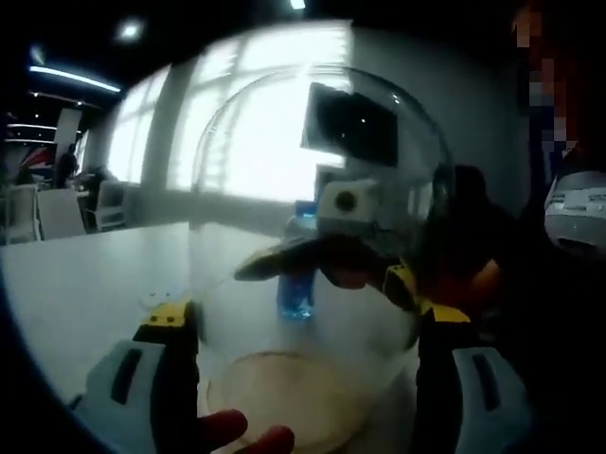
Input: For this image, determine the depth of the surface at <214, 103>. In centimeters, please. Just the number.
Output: 151.9
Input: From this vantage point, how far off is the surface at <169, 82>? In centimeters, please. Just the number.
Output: 166.5
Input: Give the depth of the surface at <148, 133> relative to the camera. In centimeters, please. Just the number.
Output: 175.9
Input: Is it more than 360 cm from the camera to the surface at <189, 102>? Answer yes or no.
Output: no
